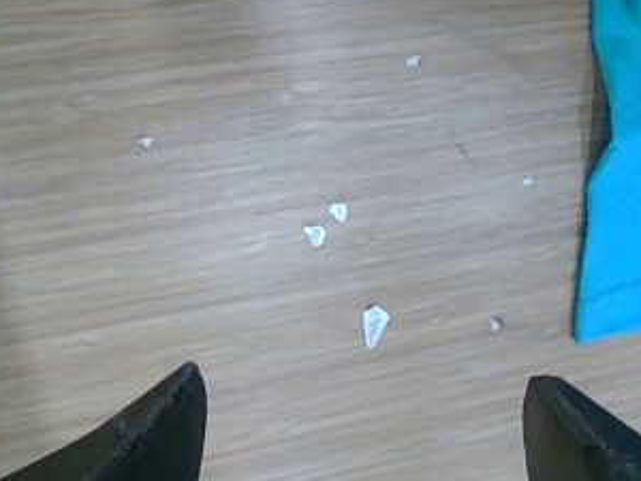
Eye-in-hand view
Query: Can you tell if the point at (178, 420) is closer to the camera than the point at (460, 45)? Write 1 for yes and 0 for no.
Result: 1
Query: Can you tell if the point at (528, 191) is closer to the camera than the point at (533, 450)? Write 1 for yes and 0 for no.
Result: 0
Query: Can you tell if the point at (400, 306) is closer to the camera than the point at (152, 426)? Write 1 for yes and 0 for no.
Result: 0
